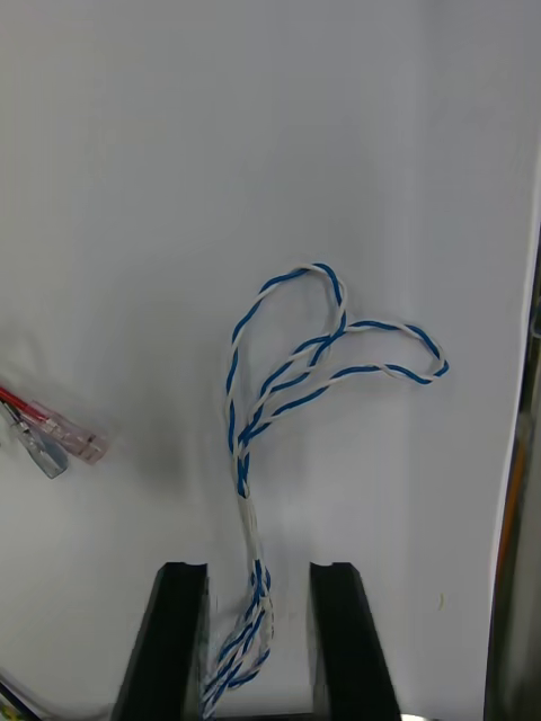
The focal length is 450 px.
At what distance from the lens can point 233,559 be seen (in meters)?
0.129

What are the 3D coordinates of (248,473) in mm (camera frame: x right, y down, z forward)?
(-3, 31, 120)

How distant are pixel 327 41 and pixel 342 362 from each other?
68 millimetres

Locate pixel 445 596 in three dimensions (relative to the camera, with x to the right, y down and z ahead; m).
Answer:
(0.057, 0.072, 0.135)

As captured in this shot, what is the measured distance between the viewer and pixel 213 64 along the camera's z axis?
3.49 inches

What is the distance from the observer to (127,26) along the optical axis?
0.086 metres

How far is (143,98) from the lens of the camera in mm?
90

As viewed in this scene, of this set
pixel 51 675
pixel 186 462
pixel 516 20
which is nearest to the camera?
pixel 516 20

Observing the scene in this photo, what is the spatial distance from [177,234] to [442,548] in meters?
0.113

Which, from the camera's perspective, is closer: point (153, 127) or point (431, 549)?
point (153, 127)

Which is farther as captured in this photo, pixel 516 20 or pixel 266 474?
pixel 266 474

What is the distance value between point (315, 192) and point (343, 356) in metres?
0.039

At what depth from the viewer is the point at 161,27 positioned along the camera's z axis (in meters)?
0.086

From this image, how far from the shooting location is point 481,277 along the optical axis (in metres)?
0.104

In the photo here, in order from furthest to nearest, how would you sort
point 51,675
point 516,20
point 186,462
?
point 51,675
point 186,462
point 516,20

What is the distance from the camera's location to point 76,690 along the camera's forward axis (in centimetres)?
14.6

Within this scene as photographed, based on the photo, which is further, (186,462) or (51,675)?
(51,675)

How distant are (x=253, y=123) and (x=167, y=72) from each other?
2.0 cm

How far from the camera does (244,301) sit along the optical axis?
0.105 meters

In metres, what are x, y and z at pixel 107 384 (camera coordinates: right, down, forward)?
(-0.038, 0.006, 0.110)

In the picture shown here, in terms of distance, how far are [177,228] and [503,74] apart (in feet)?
0.245

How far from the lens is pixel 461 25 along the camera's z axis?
0.087m

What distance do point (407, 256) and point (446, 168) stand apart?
20mm
